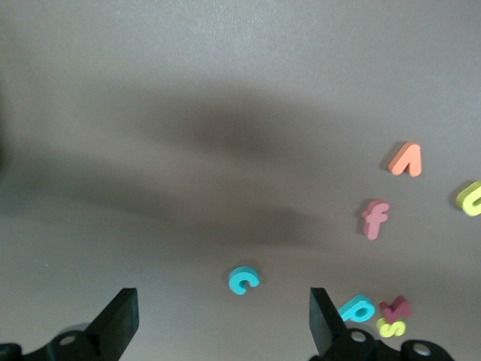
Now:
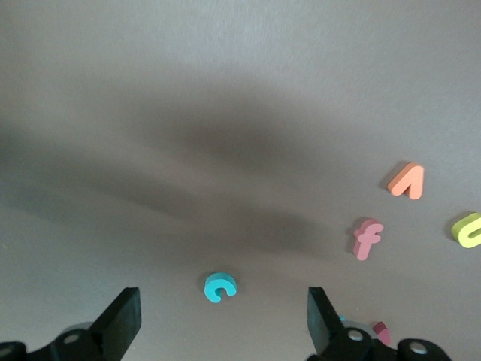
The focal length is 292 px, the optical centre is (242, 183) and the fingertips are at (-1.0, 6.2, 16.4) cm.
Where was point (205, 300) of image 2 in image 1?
[231, 293]
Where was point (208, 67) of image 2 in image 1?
[206, 79]
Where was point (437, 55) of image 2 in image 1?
[418, 38]
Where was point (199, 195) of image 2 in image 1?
[213, 195]
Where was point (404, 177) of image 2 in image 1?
[403, 157]
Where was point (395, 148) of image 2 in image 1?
[391, 130]
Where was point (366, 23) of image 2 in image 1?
[346, 19]
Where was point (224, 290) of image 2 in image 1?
[248, 282]
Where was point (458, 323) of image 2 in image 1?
[475, 288]
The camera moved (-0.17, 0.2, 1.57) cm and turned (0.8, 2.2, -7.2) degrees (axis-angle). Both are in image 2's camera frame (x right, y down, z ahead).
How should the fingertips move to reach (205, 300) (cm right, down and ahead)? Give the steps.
Match in image 1: (231, 293)
Lens distortion: small
Without the rotation = (231, 293) rotated by (-0.8, -2.2, 7.2) degrees = (206, 295)
Parallax in y = 295 − 300 = -5 px, too small to triangulate
Estimated depth ≈ 24.0 cm
Right of the camera = (x − centre x) × depth ÷ focal length = (205 − 242) × 24.0 ÷ 292 = -3.0 cm
Down from the camera = (y − centre y) × depth ÷ focal length = (300 − 183) × 24.0 ÷ 292 = 9.6 cm
From the fingertips = (right, down, depth) − fingertips = (-3.0, 9.6, 24.0) − (-1.0, 6.2, 16.4) = (-2.0, 3.4, 7.6) cm
Between the fingers? no
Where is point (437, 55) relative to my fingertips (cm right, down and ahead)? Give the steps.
Match in image 1: (418, 38)
Lens distortion: small
Without the rotation = (418, 38) rotated by (-0.8, -2.2, 7.2) degrees = (418, 68)
Parallax in x = 418 − 437 = -19 px
Pixels from centre = 418 − 242 = 176 px
Depth = (focal length × move right − pixels from centre × move ahead) ÷ parallax = (292 × (-0.17) − 176 × 1.57) ÷ (-19) = (-49.64 − 276.32) ÷ (-19) = -325.96 ÷ (-19) = 17.2 cm
Right of the camera ≈ 11.6 cm
Down from the camera ≈ -7.7 cm
From the fingertips = (right, down, depth) − fingertips = (11.6, -7.7, 17.2) − (-1.0, 6.2, 16.4) = (12.6, -13.9, 0.8) cm
Between the fingers? no
